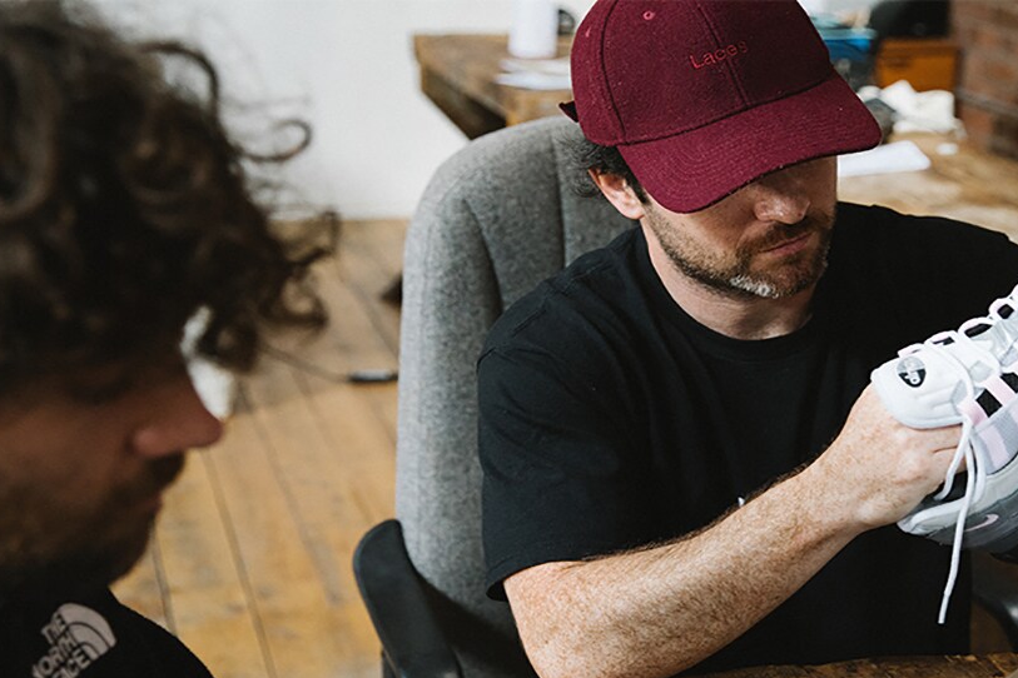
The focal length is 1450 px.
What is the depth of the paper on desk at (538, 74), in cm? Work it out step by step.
Opposite edges: (496, 75), (570, 76)
Actual span ≈ 16.0 cm
Span in the image = √((570 - 496)² + (76 - 75)²) = 74 px
Depth = focal length · actual span / span in the image = 1450 · 16.0 / 74 = 313.5 cm
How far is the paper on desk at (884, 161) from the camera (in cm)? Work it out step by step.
Opposite edges: (837, 166), (929, 158)
Actual span ≈ 16.4 cm
Span in the image = √((929 - 837)² + (166 - 158)²) = 92 px
Depth = focal length · actual span / span in the image = 1450 · 16.4 / 92 = 258.5 cm
